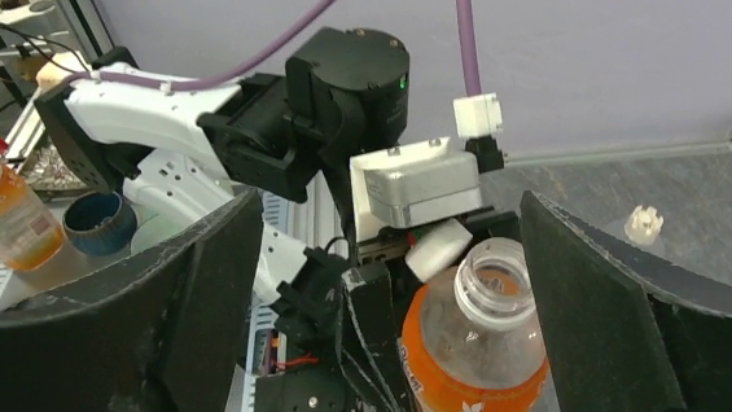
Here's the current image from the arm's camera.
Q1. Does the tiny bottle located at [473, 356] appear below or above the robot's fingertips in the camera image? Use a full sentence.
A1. The tiny bottle located at [473, 356] appears below the robot's fingertips in the camera image.

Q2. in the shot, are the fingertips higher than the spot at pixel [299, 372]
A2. Yes.

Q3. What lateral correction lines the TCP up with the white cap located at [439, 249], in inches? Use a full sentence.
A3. The sideways correction needed to align the end effector with the white cap located at [439, 249] is 0.8 inches to the right.

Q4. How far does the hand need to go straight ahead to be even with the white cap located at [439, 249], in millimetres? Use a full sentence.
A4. For the fingertips to be even with the white cap located at [439, 249], the arm must advance 24 millimetres.

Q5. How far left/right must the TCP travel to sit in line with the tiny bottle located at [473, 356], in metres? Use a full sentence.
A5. In the left-right direction, the tiny bottle located at [473, 356] is displaced from the claw by 0.031 metres to the right.

